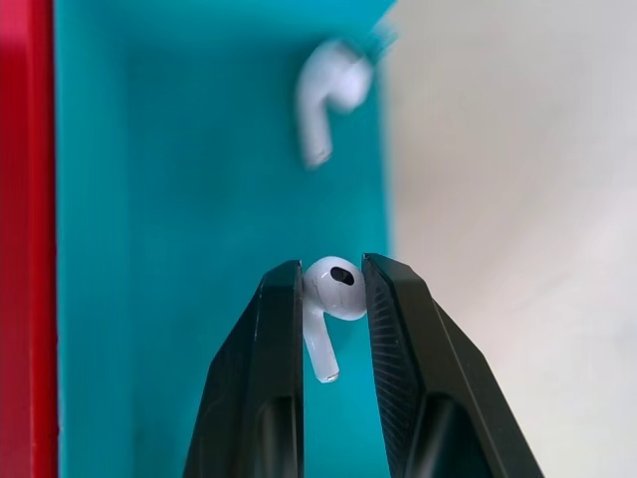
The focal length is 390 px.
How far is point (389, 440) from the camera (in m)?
0.072
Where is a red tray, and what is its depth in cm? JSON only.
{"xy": [38, 269], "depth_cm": 9.0}
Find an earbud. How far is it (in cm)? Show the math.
Location: (336, 74)
Opposite edges: (301, 136), (352, 51)
Apparent span = √((352 - 301)² + (136 - 51)²) = 99 px
True span ≈ 3.0 cm
Depth = focal length · true span / apparent span = 390 · 3.0 / 99 = 11.8 cm
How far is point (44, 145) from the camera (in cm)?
9.0
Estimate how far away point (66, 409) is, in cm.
8.8
